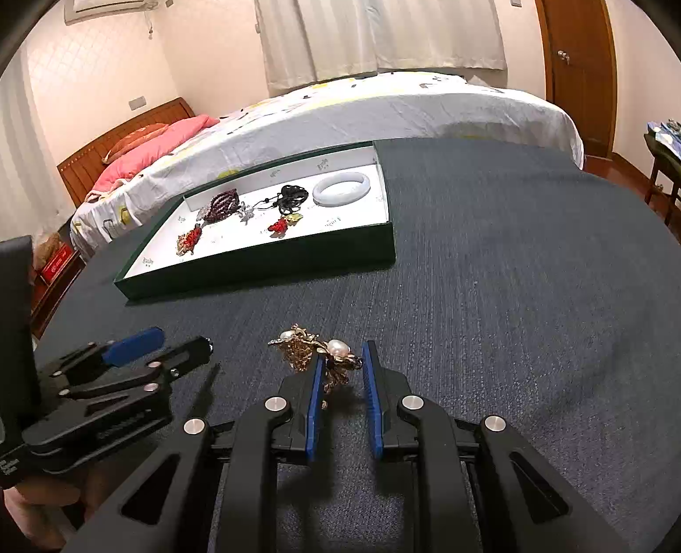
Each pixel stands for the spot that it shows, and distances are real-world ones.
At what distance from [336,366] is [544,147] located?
572 mm

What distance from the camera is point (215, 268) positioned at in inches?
8.66

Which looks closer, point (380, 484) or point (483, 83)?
point (380, 484)

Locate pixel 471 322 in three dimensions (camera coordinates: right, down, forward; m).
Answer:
(0.081, 0.028, 0.152)

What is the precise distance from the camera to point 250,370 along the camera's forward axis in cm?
16.5

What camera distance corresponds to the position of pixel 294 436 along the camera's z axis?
6.5cm

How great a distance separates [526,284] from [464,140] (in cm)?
37.4

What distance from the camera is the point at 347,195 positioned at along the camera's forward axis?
0.28 meters

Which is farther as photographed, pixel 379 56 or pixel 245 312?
pixel 379 56

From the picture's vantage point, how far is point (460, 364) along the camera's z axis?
0.14 m

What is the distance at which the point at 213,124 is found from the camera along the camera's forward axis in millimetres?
1430

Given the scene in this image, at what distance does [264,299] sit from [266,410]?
5.78 inches

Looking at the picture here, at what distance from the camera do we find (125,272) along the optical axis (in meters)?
0.27

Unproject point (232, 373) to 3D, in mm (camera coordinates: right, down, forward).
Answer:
(-75, 66, 166)

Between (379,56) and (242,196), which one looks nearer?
(242,196)

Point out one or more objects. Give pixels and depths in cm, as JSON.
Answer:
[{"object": "tray", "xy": [262, 263], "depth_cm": 21.5}]

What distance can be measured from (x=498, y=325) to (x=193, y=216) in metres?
0.44

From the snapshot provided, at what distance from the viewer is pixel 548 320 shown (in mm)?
134
